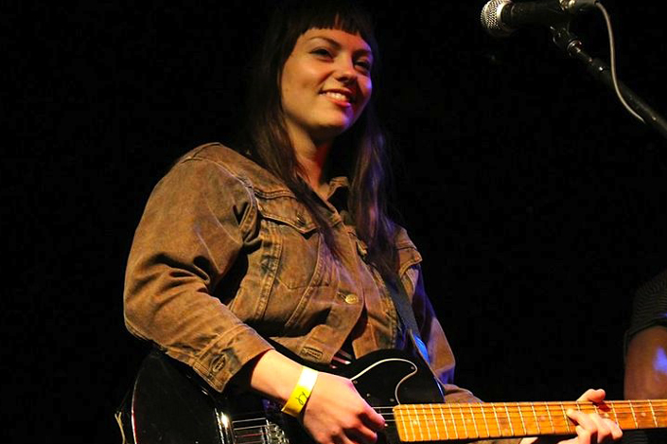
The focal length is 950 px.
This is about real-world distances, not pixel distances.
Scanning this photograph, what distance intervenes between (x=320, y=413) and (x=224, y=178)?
0.69 metres

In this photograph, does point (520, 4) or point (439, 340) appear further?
point (439, 340)

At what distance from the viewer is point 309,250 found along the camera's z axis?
8.03 feet

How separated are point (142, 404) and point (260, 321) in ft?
1.26

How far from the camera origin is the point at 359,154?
9.70ft

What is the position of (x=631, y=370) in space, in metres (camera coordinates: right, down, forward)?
(0.98, 0.49, 3.05)

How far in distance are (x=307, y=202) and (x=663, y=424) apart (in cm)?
115

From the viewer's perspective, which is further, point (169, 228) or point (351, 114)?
point (351, 114)

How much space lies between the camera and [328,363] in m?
2.27

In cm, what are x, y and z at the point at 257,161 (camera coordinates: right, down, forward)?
(-21, -17, 263)

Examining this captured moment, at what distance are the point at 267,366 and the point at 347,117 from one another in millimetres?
927

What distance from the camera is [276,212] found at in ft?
8.09

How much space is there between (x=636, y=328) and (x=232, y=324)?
164 cm

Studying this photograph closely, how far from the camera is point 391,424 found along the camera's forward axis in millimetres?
2202

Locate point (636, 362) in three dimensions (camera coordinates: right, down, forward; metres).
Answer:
(0.99, 0.46, 3.05)

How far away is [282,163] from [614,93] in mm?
955

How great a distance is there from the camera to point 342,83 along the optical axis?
2728 millimetres

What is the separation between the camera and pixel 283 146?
2.70 meters

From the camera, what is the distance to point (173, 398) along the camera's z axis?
205 cm

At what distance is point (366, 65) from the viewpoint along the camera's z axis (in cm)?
284
